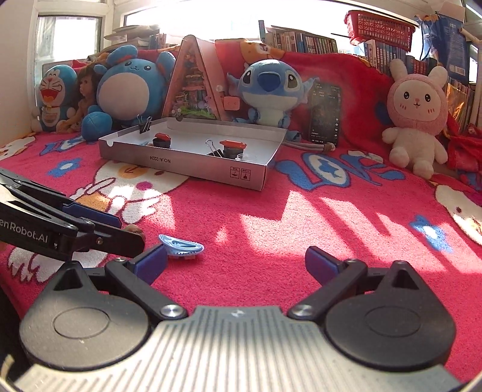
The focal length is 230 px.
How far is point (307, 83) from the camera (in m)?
0.49
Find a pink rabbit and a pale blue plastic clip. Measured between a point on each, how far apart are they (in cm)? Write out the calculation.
Pink rabbit: at (417, 111), depth: about 35.7 cm
Pale blue plastic clip: at (180, 246), depth: about 17.9 cm
Offset across the image: about 49.7 cm
Depth offset = 35.7 - 17.9 = 17.8 cm
Straight-line distance = sqrt(offset across the image^2 + depth offset^2) = sqrt(49.7^2 + 17.8^2) = 52.8 cm
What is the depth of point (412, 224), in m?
0.22
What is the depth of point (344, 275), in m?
0.07
